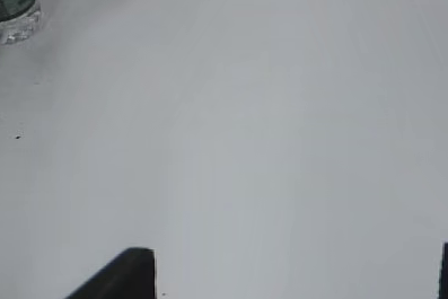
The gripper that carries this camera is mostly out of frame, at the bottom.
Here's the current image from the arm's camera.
Query: The bottle left of the gripper?
Result: yep
Query: From the fingertips, how far forward (along the gripper axis) is the bottle? A rough figure will do. Say it as you would aloud.
Result: thirty-eight centimetres
